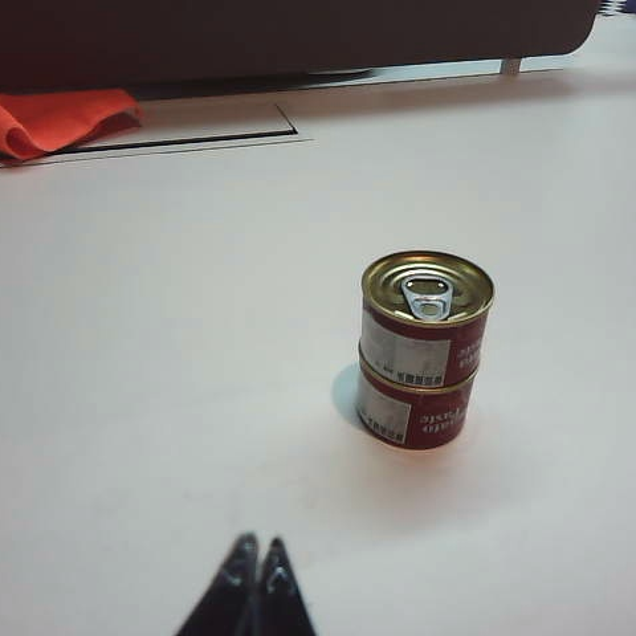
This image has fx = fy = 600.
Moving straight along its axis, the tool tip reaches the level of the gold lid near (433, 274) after 16 centimetres.
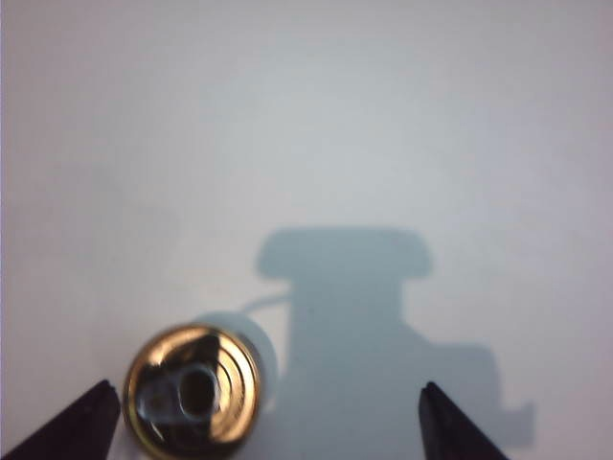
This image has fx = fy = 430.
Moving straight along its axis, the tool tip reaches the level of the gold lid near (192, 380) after 6 centimetres.
